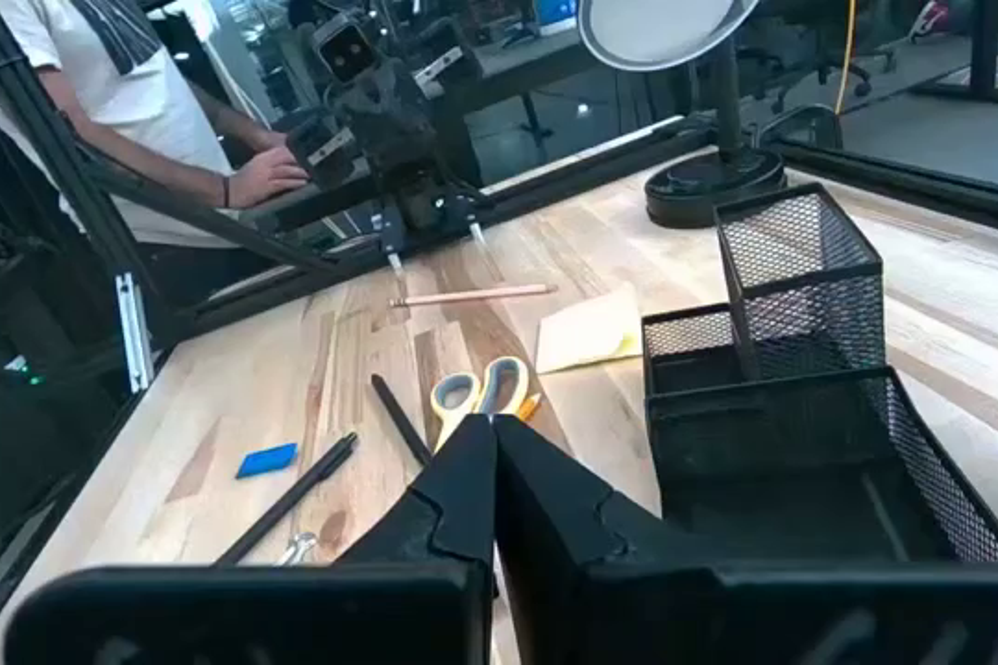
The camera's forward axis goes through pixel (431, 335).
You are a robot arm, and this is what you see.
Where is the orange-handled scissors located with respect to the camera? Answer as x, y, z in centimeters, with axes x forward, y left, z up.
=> (42.2, -2.8, -4.3)
